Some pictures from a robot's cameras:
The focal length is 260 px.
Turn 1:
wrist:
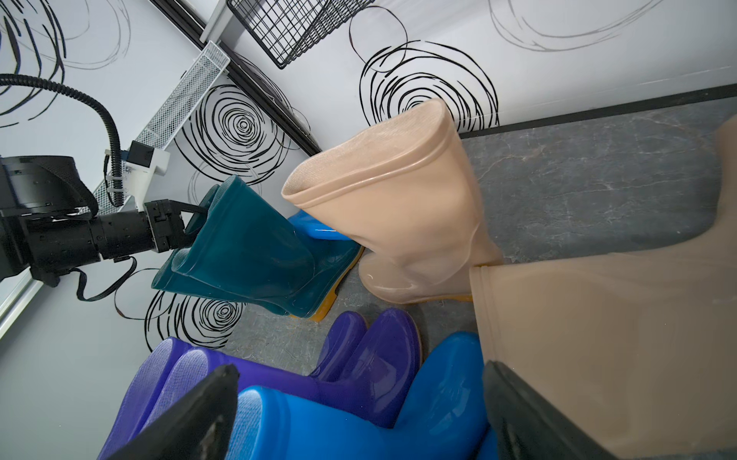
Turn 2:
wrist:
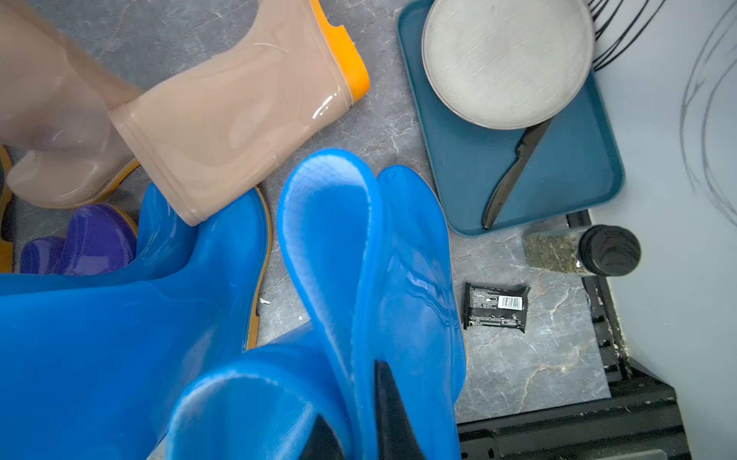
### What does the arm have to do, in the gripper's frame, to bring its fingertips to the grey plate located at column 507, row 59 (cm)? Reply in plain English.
The move is 18.7 cm to the right, 12.3 cm up and 32.8 cm forward.

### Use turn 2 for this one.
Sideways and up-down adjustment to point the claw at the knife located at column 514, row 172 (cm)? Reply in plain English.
Needs 19.6 cm to the right and 0.1 cm up to point at the knife located at column 514, row 172.

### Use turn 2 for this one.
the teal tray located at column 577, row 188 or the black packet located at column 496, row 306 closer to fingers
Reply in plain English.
The black packet is nearer.

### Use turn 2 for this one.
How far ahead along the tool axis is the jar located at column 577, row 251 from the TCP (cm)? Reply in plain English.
About 14.5 cm along the axis.

